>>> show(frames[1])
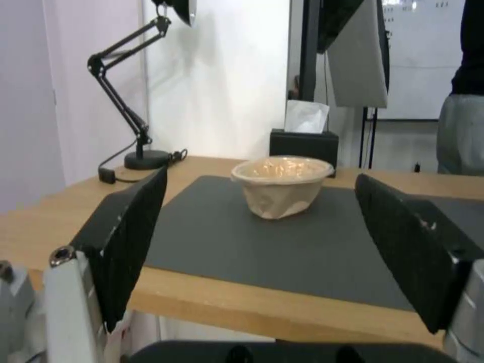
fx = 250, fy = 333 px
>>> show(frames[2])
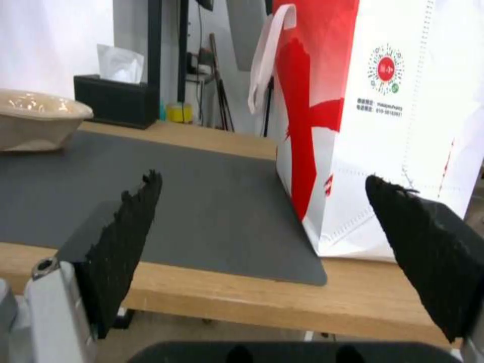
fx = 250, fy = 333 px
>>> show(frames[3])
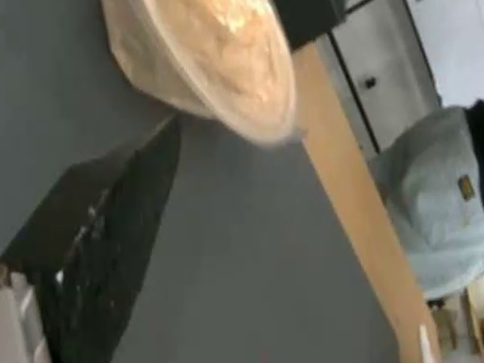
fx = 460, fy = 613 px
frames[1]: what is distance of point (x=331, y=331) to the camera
26.0 centimetres
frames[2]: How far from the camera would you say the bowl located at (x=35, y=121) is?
43.9 centimetres
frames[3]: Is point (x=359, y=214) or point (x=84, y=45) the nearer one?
Point (x=84, y=45)
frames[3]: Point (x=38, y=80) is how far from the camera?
28.3 centimetres
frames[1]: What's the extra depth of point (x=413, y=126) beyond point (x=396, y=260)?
254.2 centimetres
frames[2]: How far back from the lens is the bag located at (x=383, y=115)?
31.7 centimetres
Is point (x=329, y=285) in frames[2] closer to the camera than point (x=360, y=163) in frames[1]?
Yes
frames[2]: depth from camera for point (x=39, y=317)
6.2 centimetres
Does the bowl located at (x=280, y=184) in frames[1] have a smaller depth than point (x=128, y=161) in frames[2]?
Yes
